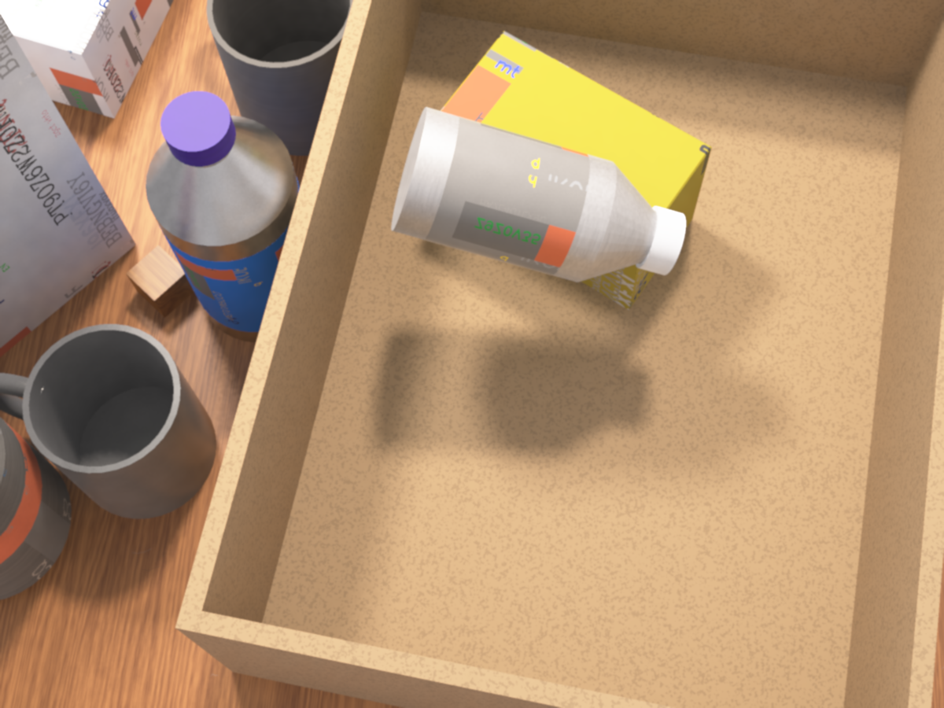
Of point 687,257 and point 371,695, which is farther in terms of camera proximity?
point 687,257

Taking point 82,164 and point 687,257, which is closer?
point 82,164

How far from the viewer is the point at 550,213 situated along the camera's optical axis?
59.4cm

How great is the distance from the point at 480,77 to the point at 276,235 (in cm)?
13.9

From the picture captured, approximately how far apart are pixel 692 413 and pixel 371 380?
0.168 metres

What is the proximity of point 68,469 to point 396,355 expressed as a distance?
0.183 meters

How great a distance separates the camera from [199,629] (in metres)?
0.545

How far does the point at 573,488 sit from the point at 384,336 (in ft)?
0.426

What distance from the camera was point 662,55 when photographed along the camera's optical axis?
0.776 metres

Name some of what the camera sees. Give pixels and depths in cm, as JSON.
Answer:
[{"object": "mug", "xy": [114, 418], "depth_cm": 70.3}]

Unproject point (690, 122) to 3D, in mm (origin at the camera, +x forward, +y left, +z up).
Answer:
(759, -123, 131)

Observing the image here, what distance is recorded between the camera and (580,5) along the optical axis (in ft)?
2.479

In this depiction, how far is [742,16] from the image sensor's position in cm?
73.6

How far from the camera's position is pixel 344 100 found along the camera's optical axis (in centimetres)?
63.7

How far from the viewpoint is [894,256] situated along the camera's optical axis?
2.336ft

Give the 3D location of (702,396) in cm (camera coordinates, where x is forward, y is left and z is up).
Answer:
(69.9, -12.0, -2.2)

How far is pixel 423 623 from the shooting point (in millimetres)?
660

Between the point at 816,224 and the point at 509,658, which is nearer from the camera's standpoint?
the point at 509,658
